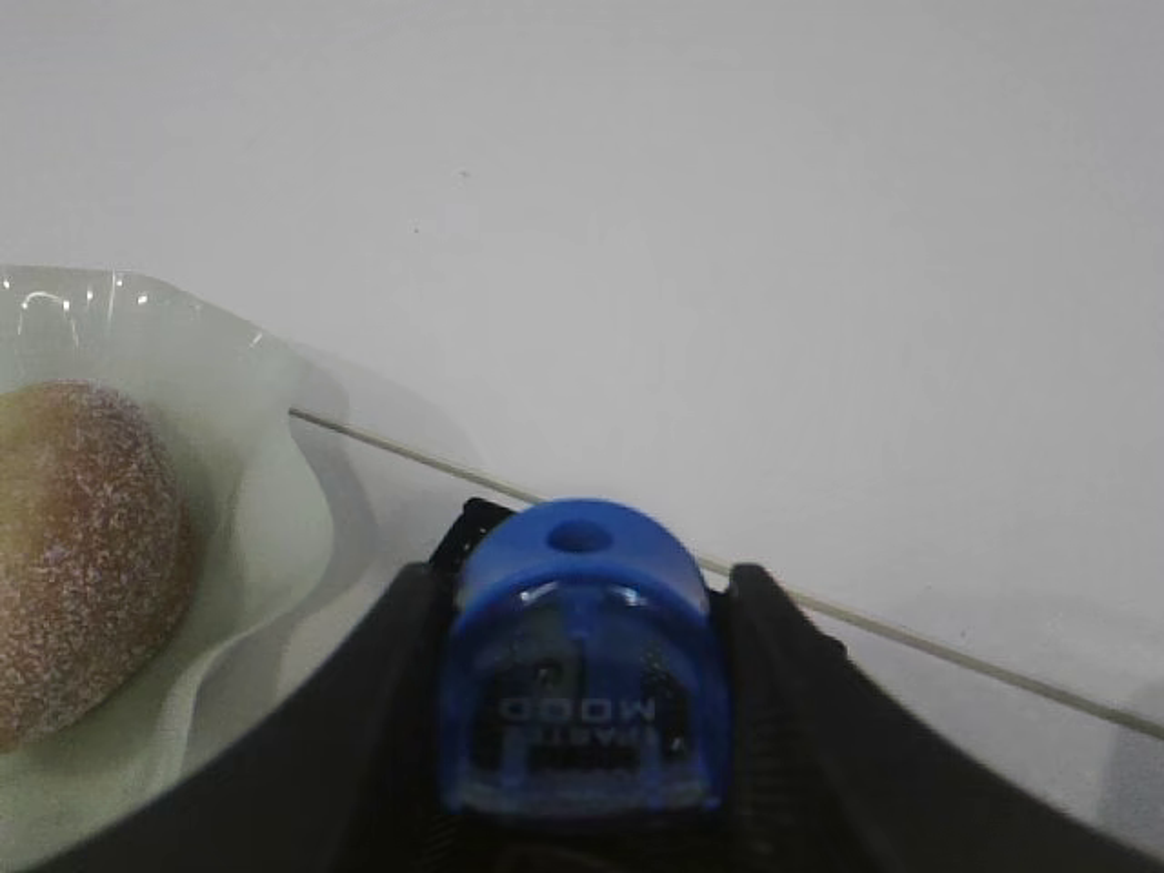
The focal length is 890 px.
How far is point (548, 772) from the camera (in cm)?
9.9
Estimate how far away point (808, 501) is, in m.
0.299
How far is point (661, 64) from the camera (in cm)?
51.0
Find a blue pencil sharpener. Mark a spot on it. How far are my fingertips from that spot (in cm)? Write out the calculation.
Where the fingertips would meet: at (577, 588), depth ≈ 12.1 cm
Blue pencil sharpener: at (584, 682), depth ≈ 10.0 cm
Forward = object depth − fingertip depth = 10.0 − 12.1 = -2.1 cm
Right of the fingertips ≈ 0.1 cm
Down from the fingertips ≈ 0.6 cm
Straight-line distance = √(forward² + right² + down²) = √((-2.1)² + 0.1² + 0.6²) = 2.2 cm
